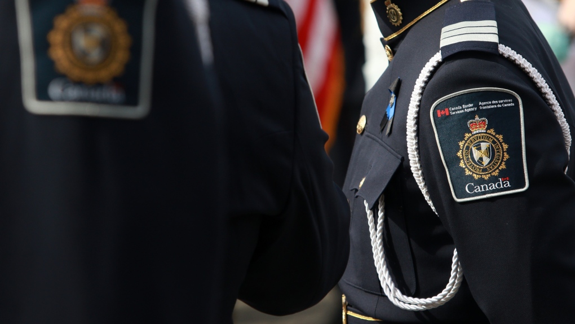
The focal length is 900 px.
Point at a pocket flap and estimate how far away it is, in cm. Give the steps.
Position in the image: (373, 169)
Opposite edges: (369, 207), (379, 141)
Apparent span = sqrt((379 - 369)^2 + (207 - 141)^2) = 67 px
Real span: about 7.5 cm
Depth = focal length * real span / apparent span = 900 * 7.5 / 67 = 100.7 cm
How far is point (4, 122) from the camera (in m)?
0.66
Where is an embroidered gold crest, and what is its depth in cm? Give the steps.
Position in the image: (482, 150)
Opposite edges: (476, 115), (487, 179)
Apparent span = sqrt((487 - 476)^2 + (179 - 115)^2) = 65 px
Real span: about 6.3 cm
Depth = focal length * real span / apparent span = 900 * 6.3 / 65 = 87.2 cm
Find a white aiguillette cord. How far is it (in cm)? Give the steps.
Position in the image: (421, 184)
Opposite edges: (386, 295), (509, 49)
Apparent span = sqrt((509 - 386)^2 + (295 - 49)^2) = 275 px
Real span: about 28.6 cm
Depth = focal length * real span / apparent span = 900 * 28.6 / 275 = 93.6 cm
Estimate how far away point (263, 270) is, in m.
0.81
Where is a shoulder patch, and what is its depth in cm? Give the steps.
Position in the image: (482, 142)
Opposite edges: (470, 89), (493, 196)
Apparent span = sqrt((493 - 470)^2 + (196 - 89)^2) = 109 px
Real span: about 10.6 cm
Depth = focal length * real span / apparent span = 900 * 10.6 / 109 = 87.5 cm
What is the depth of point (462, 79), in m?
0.88
